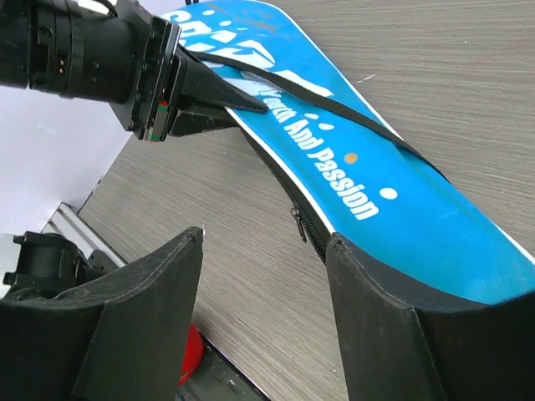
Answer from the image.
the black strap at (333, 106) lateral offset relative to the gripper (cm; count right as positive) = 6
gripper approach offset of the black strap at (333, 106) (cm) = 15
